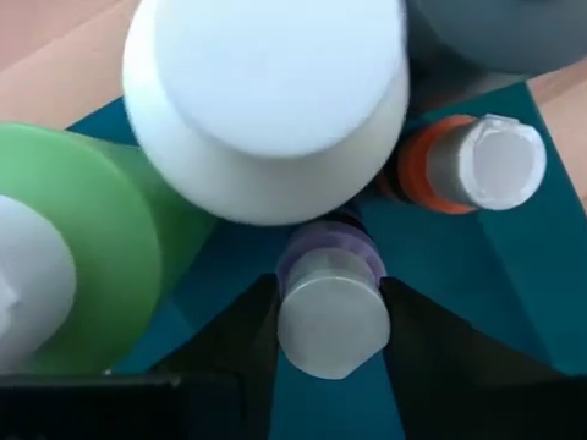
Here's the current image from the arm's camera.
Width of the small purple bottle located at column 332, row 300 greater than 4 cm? no
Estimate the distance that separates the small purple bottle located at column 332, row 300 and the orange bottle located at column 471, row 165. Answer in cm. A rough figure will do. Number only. 6
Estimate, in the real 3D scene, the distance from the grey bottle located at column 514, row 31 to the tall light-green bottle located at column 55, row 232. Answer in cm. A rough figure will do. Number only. 8
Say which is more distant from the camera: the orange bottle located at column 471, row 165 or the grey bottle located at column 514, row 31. orange bottle
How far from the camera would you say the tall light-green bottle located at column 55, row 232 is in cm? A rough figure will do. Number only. 6
